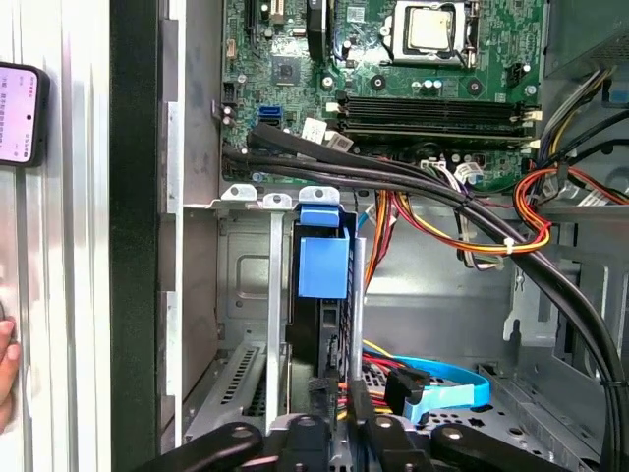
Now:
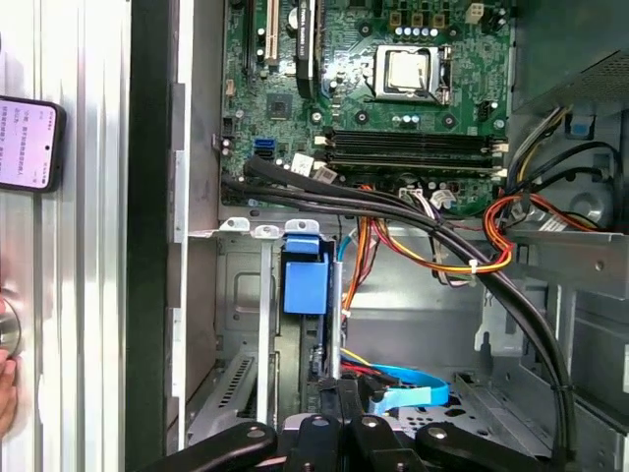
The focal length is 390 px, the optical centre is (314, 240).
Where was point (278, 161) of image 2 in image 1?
[285, 130]
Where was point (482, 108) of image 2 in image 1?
[512, 72]
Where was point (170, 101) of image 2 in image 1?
[160, 41]
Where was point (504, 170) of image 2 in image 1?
[537, 141]
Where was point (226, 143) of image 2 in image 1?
[227, 110]
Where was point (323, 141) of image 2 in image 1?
[336, 108]
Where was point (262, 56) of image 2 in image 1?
[267, 12]
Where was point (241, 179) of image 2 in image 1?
[244, 151]
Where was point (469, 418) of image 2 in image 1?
[498, 414]
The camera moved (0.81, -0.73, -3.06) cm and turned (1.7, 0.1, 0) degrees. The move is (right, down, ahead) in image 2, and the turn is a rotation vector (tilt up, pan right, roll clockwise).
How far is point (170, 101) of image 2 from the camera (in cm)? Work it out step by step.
In image 1: (160, 41)
Lens distortion: small
With the camera's turn undone = (160, 41) rotated by (-1.7, -0.1, 0) degrees = (161, 55)
Shift in y = 55 − 101 = -46 px
Pixels from centre = 55 − 240 = -185 px
Depth = (focal length × move down − pixels from centre × move ahead) ÷ shift = (390 × (-0.73) − (-185) × (-3.06)) ÷ (-46) = (-284.7 − 566.1) ÷ (-46) = -850.8 ÷ (-46) = 18.5 cm
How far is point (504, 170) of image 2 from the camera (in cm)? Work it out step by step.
In image 1: (537, 141)
Lens distortion: small
With the camera's turn undone = (537, 141) rotated by (-1.7, -0.1, 0) degrees = (535, 153)
Shift in x = 535 − 504 = 31 px
Pixels from centre = 535 − 314 = 221 px
Depth = (focal length × move right − pixels from centre × move ahead) ÷ shift = (390 × 0.81 − 221 × (-3.06)) ÷ 31 = (315.9 − (-676.26)) ÷ 31 = 992.16 ÷ 31 = 32.0 cm
